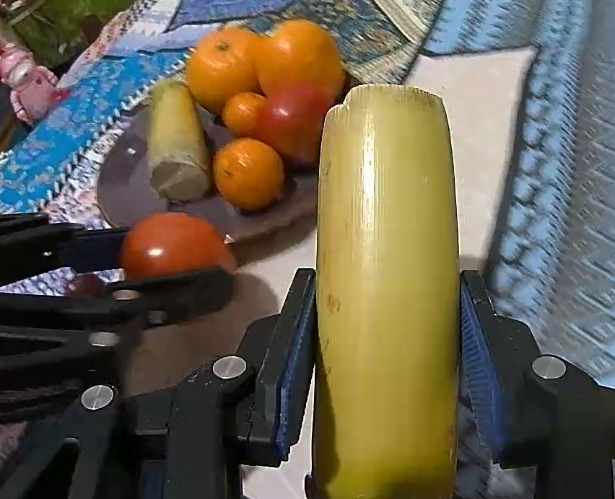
In this picture, how far from the camera is point (593, 90)?
(A) 37.8 cm
(B) 18.2 cm
(C) 8.7 cm
(D) 78.6 cm
Answer:
B
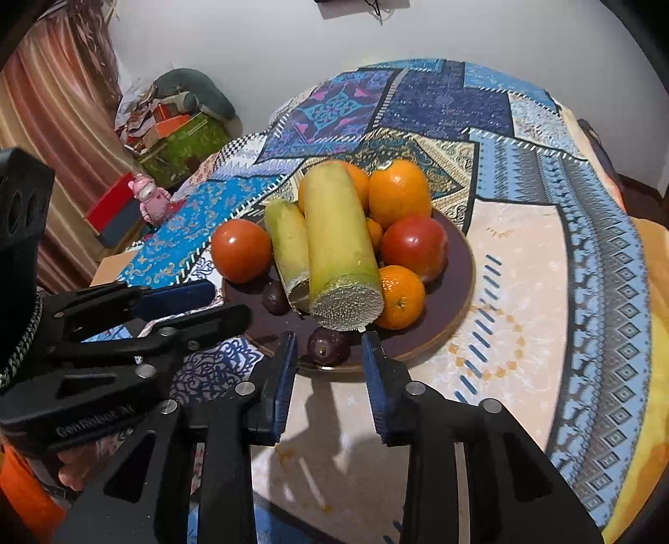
In this picture, how far from the camera is point (302, 309)?
(A) 7.8 cm
(B) 3.6 cm
(C) 17.1 cm
(D) 37.5 cm
Answer:
C
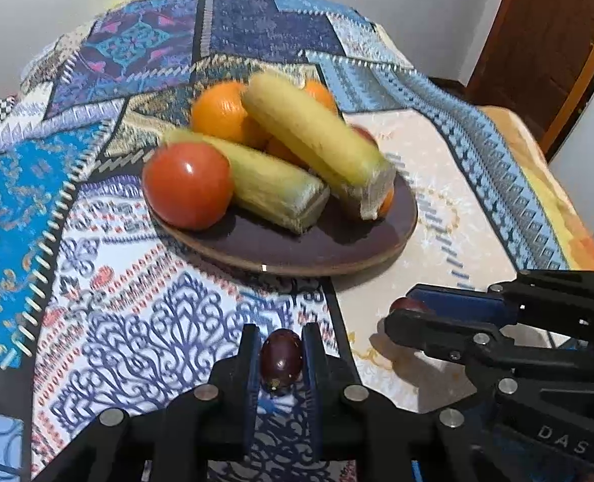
In this picture, how far from the camera is point (442, 31)?
(A) 149.8 cm
(B) 320.3 cm
(C) 219.0 cm
Answer:
A
